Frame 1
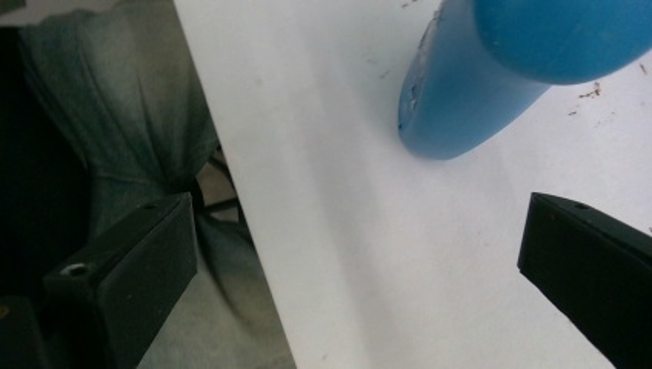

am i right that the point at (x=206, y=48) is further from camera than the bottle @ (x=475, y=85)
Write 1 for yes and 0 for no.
1
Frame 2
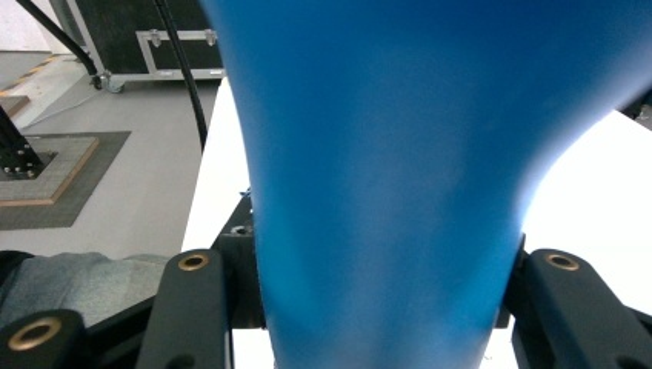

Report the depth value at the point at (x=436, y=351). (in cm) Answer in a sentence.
The point at (x=436, y=351) sits 7.0 centimeters from the camera.
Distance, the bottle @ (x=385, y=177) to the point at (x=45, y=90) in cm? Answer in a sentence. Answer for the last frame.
The distance from the bottle @ (x=385, y=177) to the point at (x=45, y=90) is 250.0 centimeters.
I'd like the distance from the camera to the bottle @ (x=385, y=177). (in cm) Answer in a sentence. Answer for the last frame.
The camera sees the bottle @ (x=385, y=177) at a depth of 4.7 centimeters.
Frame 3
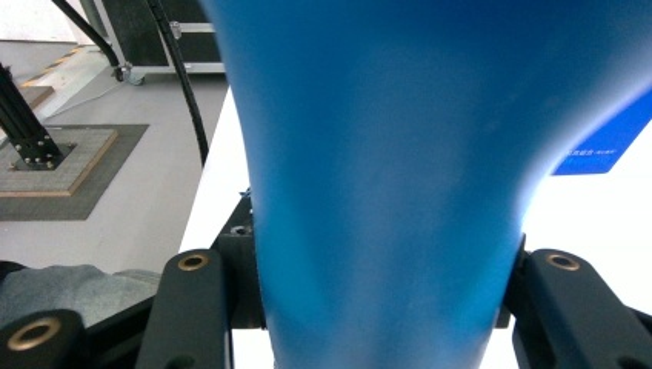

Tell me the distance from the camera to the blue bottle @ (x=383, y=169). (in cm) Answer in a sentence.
The blue bottle @ (x=383, y=169) is at a depth of 4.6 centimeters.
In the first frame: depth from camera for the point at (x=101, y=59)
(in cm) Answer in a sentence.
The camera is separated from the point at (x=101, y=59) by 35.6 centimeters.
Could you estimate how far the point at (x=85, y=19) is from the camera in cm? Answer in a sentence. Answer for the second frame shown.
The z-distance from the camera to the point at (x=85, y=19) is 157.5 centimeters.
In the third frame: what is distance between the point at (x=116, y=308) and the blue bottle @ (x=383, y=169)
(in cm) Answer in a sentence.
Between the point at (x=116, y=308) and the blue bottle @ (x=383, y=169), the distance is 36.6 centimeters.
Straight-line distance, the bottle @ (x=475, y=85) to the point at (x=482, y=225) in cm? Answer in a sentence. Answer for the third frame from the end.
The vector from the bottle @ (x=475, y=85) to the point at (x=482, y=225) has a length of 12.7 centimeters.
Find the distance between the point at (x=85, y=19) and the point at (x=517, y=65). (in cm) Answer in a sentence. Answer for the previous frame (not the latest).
The distance separating the point at (x=85, y=19) and the point at (x=517, y=65) is roughly 207.5 centimeters.
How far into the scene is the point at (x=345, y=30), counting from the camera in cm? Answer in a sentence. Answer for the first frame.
The point at (x=345, y=30) lies at roughly 23.3 centimeters from the camera.
